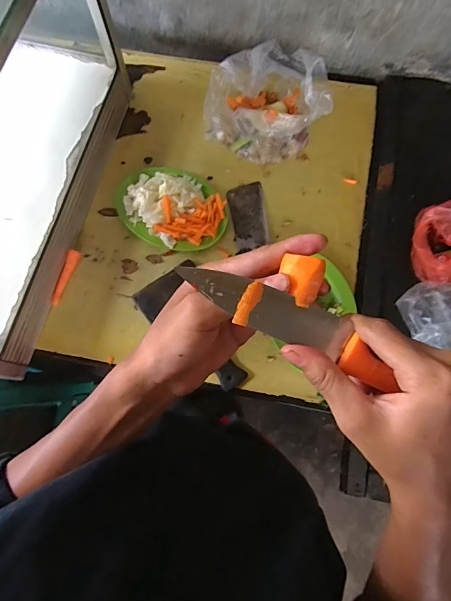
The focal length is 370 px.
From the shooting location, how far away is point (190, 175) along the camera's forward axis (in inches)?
32.92

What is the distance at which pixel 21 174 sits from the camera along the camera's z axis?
785 millimetres

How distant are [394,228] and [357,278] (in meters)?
0.14

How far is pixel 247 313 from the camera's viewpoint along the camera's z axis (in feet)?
0.69

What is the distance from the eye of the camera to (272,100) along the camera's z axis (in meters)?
0.92

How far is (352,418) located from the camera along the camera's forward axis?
0.703ft

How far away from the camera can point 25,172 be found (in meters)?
0.79

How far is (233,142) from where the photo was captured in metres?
0.86

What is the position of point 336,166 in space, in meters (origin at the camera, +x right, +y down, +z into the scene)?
(0.260, -0.312, 0.868)

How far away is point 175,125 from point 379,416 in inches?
34.66

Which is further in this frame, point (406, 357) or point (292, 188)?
point (292, 188)

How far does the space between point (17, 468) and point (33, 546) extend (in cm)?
12.7

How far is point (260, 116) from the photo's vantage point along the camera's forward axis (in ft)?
2.71

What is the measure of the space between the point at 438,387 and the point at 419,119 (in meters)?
0.94

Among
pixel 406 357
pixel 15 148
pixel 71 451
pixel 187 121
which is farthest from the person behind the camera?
pixel 187 121

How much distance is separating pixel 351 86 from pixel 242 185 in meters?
0.42

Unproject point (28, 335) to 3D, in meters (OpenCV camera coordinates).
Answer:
(-0.379, 0.067, 0.700)

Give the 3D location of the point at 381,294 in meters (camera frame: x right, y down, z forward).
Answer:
(0.319, -0.013, 0.757)

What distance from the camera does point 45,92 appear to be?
862mm

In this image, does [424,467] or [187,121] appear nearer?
[424,467]

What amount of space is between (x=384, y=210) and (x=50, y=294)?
739 mm

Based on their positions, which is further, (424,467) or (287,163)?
(287,163)

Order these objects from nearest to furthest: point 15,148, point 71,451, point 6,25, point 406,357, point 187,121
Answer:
point 406,357, point 71,451, point 6,25, point 15,148, point 187,121
